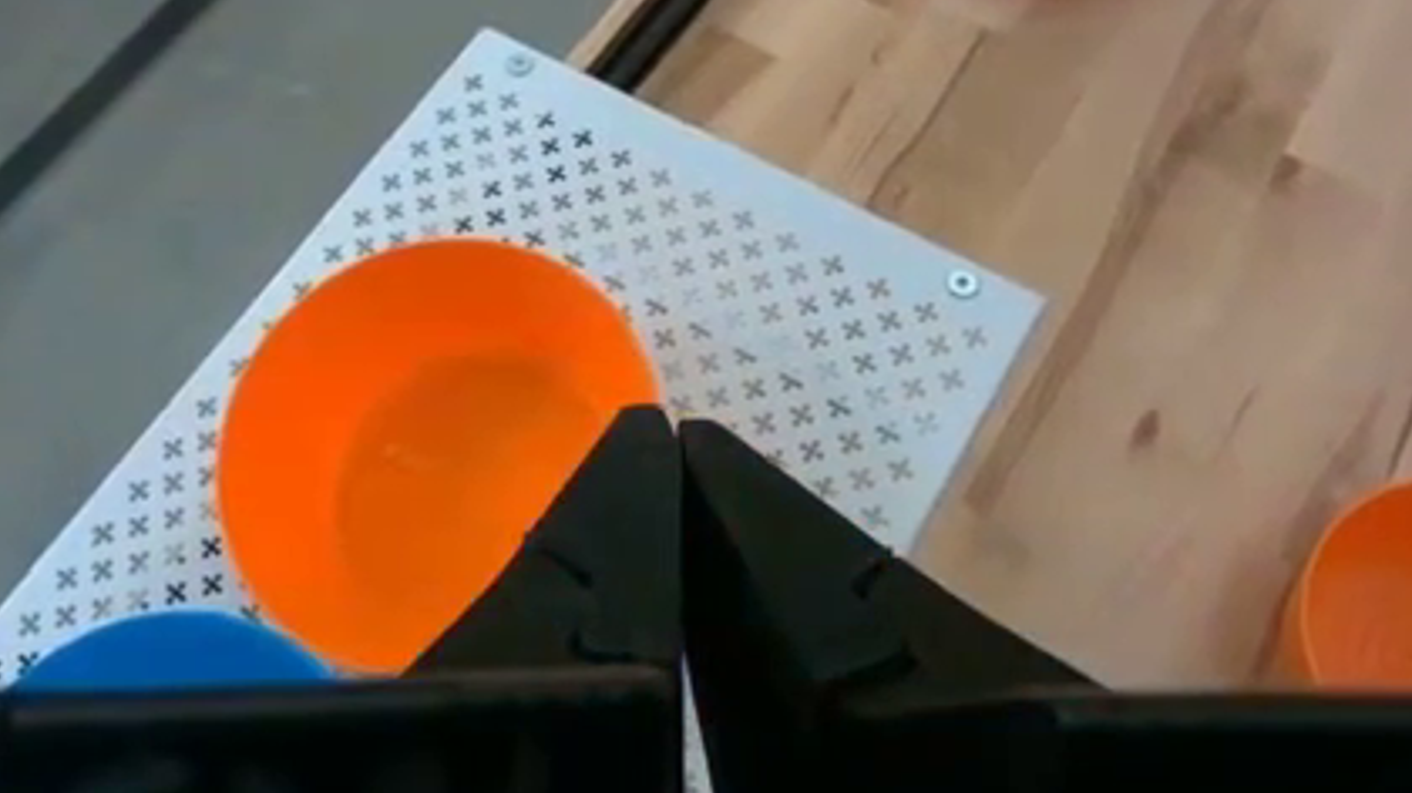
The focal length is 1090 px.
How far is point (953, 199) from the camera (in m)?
0.500
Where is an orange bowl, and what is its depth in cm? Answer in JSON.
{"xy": [438, 381], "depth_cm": 33.9}
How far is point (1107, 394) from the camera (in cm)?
45.1
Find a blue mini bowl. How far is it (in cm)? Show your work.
Pixel: (179, 650)
Opposite edges: (52, 651), (307, 651)
Size in pixels = 307 - 52 = 255 px
True size ≈ 6.4 cm
Depth = focal length · true size / size in pixels = 1090 · 6.4 / 255 = 27.4 cm
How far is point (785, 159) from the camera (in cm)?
52.0
